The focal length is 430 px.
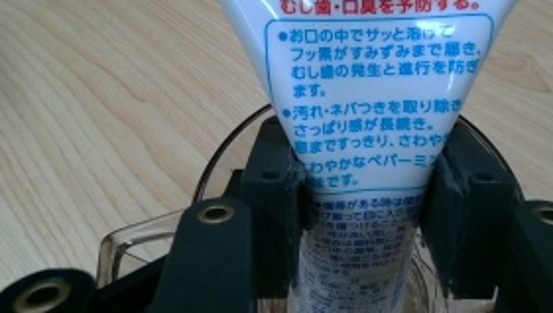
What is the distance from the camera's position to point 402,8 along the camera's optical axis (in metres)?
0.07

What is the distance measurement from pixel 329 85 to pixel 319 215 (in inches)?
1.06

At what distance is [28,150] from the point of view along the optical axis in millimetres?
244

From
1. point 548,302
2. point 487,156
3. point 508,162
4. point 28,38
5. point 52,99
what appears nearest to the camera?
point 548,302

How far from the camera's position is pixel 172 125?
9.45 inches

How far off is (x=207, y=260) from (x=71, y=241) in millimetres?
177

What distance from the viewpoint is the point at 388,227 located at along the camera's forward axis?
87 millimetres

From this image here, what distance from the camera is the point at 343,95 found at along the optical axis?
7.8cm

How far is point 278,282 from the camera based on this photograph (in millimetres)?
79

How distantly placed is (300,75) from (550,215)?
0.163 feet

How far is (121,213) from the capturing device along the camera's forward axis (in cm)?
21.8

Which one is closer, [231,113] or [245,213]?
[245,213]

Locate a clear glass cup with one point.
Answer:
[132, 241]

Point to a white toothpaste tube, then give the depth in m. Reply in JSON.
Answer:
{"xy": [370, 93], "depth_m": 0.078}

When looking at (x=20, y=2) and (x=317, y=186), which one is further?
(x=20, y=2)

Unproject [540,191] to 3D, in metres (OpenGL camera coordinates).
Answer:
(0.126, -0.017, -0.193)

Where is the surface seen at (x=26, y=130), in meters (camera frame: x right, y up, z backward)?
(-0.137, 0.015, -0.251)

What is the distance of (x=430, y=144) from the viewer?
3.17 inches
